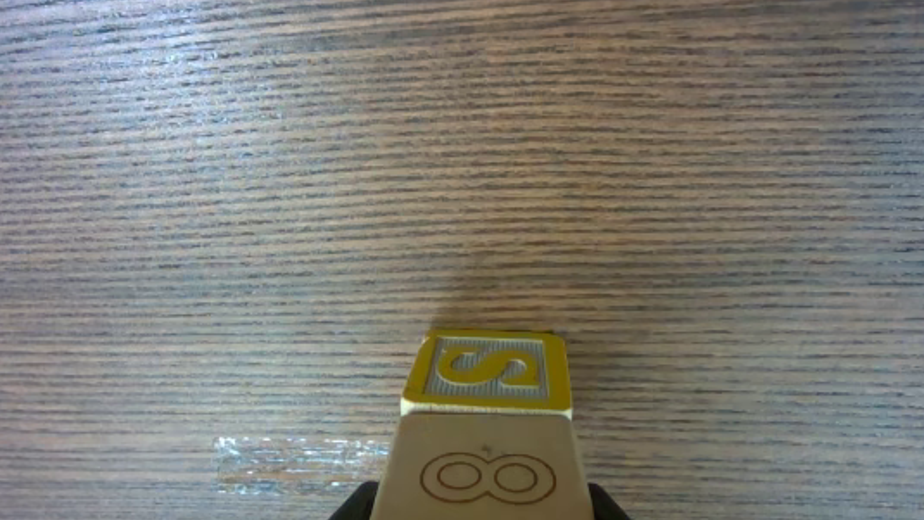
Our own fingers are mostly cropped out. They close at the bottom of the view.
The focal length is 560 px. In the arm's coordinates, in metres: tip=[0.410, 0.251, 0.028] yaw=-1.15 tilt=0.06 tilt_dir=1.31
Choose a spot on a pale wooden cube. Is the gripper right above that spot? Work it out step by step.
Pale wooden cube: pixel (484, 484)
Where the gripper would land: (489, 392)
Error right in the image: about 0.002 m
Error up in the image: about 0.013 m, after correcting for the viewing angle (in raw pixels, the point is below the landing spot)
Image right, in the arm's axes = (cos(yaw), sin(yaw)) = (cos(-1.15), sin(-1.15)) = (0.408, -0.913)
Image up, in the arm's axes = (-sin(yaw), cos(yaw)) = (0.913, 0.408)
Move = error right * image right + error up * image up = 0.002 * (0.408, -0.913) + 0.013 * (0.913, 0.408) = (0.013, 0.003) m
New position = tip + move = (0.410, 0.251) + (0.013, 0.003) = (0.423, 0.254) m
Distance to move = sqrt(0.013^2 + 0.003^2) = 0.013 m
Lined up (within 0.02 m)? 0.013 < 0.02, so yes
